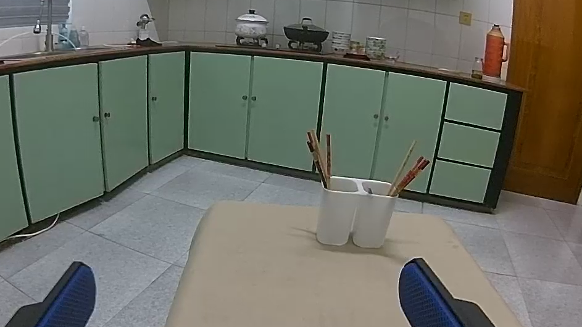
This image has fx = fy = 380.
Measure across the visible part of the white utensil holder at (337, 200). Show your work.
Actual size ≈ 14.1 cm
Opposite edges: (336, 245), (344, 177)
Size in pixels = √((344 − 336)² + (245 − 177)²) = 68 px
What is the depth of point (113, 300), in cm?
122.3
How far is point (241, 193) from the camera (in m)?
2.18
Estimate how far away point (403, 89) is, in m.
2.02
